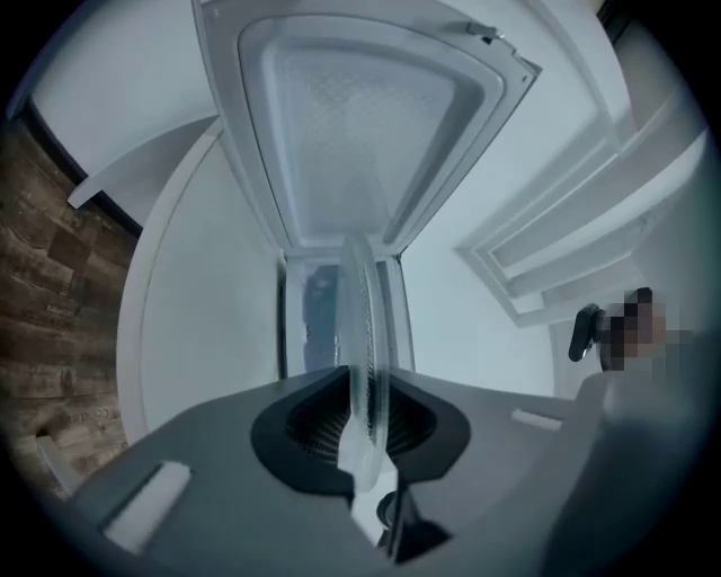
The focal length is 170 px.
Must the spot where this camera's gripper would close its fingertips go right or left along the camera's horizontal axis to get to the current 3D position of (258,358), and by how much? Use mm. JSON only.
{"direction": "left", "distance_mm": 143}

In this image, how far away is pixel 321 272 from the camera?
1.080 feet

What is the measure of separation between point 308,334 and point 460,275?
871mm

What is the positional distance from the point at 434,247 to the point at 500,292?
0.551 metres

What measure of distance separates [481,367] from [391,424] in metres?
0.951

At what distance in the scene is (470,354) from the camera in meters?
0.725

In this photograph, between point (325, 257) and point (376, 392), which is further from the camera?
point (325, 257)

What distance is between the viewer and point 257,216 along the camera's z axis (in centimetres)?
19.9

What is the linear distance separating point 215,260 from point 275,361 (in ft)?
0.666

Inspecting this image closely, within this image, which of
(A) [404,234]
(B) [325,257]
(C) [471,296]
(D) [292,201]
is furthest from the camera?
(C) [471,296]

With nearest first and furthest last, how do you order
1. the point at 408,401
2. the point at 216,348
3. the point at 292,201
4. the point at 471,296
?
1. the point at 408,401
2. the point at 216,348
3. the point at 292,201
4. the point at 471,296

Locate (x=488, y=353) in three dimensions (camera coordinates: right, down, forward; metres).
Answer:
(0.701, 0.367, 0.748)

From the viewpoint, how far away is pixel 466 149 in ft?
0.402

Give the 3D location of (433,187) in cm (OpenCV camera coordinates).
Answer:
(8.8, -11.4, 17.4)

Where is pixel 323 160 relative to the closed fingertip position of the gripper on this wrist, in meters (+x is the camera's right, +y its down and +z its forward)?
(-0.041, -0.175, 0.033)

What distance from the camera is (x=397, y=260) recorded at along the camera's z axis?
1.143 ft

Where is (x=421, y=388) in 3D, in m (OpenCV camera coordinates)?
(0.032, 0.052, 0.075)

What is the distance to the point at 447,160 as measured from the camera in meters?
0.138

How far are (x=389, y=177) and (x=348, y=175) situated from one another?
0.148 feet

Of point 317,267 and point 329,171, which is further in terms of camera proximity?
point 317,267

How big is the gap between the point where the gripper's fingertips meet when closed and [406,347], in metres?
0.221

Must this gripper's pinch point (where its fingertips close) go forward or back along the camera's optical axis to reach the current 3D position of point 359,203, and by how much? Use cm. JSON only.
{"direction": "forward", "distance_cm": 9.8}

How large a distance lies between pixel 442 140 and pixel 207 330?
26.5 cm

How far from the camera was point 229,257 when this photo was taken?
0.487 feet

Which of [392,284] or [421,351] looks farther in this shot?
[421,351]

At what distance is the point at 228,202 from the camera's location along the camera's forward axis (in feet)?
0.445

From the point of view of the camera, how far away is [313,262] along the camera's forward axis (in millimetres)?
326
